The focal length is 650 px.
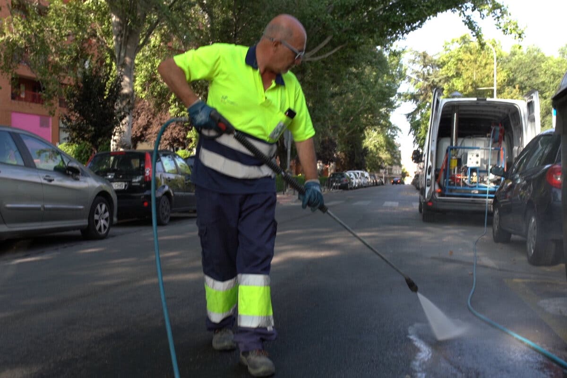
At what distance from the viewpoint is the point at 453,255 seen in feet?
26.8

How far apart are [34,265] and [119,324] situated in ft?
10.4

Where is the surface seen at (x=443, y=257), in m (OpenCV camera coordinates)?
(1.97, 0.84, 8.03)

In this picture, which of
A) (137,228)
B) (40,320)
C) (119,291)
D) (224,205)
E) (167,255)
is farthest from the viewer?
(137,228)

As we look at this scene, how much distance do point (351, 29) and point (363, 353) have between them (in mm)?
19485

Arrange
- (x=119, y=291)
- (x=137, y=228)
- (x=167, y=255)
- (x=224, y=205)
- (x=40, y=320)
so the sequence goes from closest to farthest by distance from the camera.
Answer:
(x=224, y=205) < (x=40, y=320) < (x=119, y=291) < (x=167, y=255) < (x=137, y=228)

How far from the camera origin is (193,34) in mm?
18969

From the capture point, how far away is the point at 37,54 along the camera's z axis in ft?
60.0

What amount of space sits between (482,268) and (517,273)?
1.30 feet

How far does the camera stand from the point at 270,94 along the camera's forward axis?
3.54 meters

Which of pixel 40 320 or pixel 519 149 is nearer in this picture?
pixel 40 320

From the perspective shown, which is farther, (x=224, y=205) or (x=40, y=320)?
(x=40, y=320)

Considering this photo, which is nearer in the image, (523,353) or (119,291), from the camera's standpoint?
(523,353)

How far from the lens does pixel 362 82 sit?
36688 millimetres

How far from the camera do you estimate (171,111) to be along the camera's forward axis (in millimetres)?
27141

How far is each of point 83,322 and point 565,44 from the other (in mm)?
72571

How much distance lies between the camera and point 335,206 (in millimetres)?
19859

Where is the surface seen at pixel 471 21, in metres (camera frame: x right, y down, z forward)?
(6.68, -5.97, 23.17)

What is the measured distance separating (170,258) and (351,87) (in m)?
30.4

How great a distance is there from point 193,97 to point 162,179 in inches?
354

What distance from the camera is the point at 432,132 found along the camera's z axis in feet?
42.0

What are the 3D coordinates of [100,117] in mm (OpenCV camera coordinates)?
(-4569, -1791, 16297)

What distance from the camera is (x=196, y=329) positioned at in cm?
430
